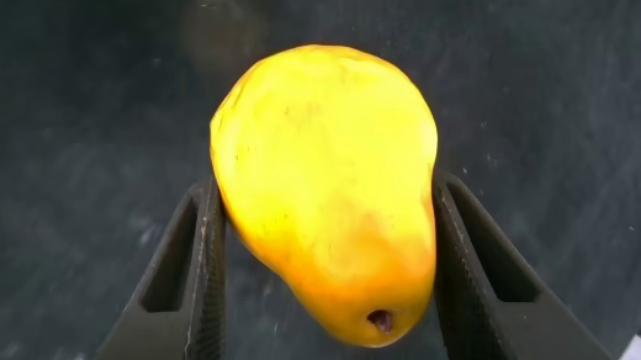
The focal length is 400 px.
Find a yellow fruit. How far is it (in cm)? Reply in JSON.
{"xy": [324, 138], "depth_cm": 8.9}
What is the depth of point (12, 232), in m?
0.162
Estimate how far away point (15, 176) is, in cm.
16.0
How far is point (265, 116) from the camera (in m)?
0.094
